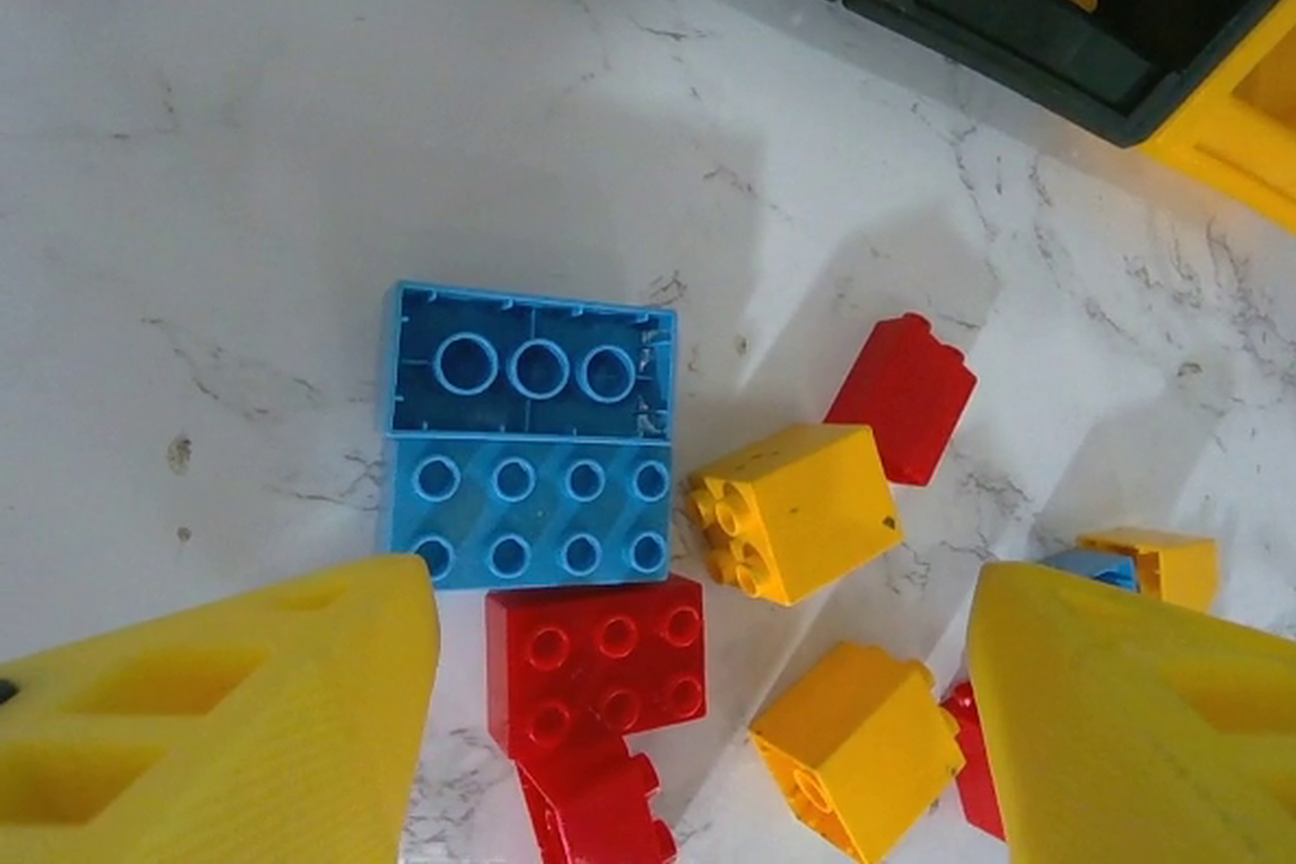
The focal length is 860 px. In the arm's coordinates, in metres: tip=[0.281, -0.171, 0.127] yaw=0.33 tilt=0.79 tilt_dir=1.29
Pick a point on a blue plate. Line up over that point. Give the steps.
Blue plate: pixel (533, 426)
Going straight down, the gripper lands at: (476, 516)
Error right in the image ≈ 0.013 m
Error up in the image ≈ 0.019 m
Image right, in the arm's axes = (cos(yaw), sin(yaw)) = (cos(0.33), sin(0.33)) = (0.946, 0.324)
Image up, in the arm's axes = (-sin(yaw), cos(yaw)) = (-0.324, 0.946)
Move = error right × image right + error up × image up = 0.013 × (0.946, 0.324) + 0.019 × (-0.324, 0.946) = (0.006, 0.022) m
Goal = tip + move = (0.281, -0.171) + (0.006, 0.022) = (0.287, -0.149) m
Length of the move = √(0.006² + 0.022²) = 0.023 m
Already lined up (within 0.02 m)? 0.023 ≥ 0.02, so no
